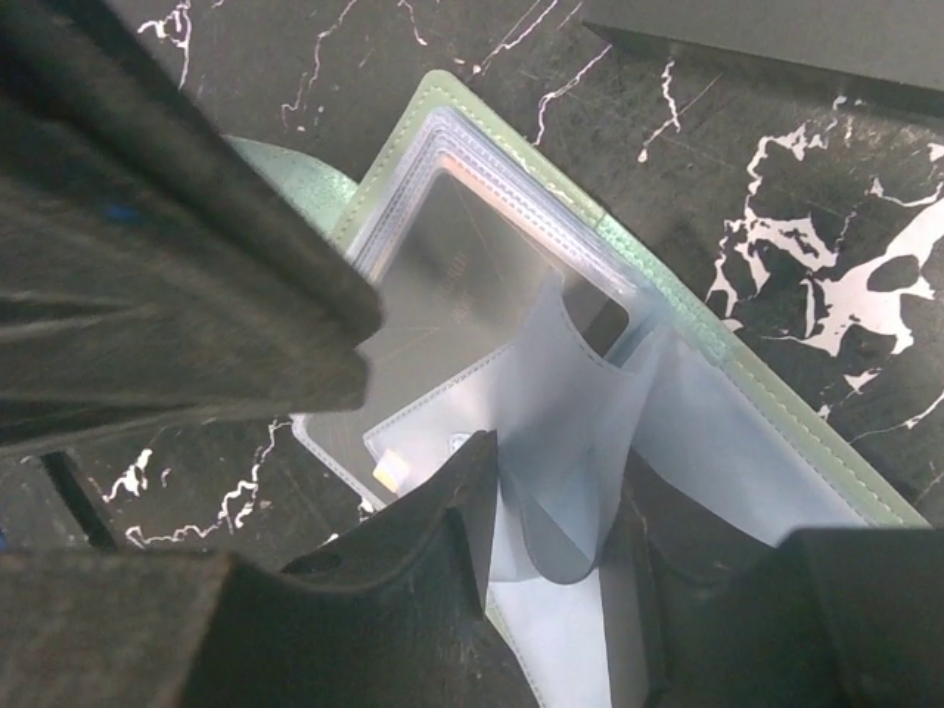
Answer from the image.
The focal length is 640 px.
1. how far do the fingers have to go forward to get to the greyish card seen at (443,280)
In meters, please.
0.028 m.
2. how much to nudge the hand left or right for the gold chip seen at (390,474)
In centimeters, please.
Left by 3.5 cm.
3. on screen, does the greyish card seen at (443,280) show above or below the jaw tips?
Above.
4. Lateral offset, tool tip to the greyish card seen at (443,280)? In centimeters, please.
Left by 1.7 cm.
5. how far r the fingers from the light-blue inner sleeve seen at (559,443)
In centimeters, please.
1.9 cm.
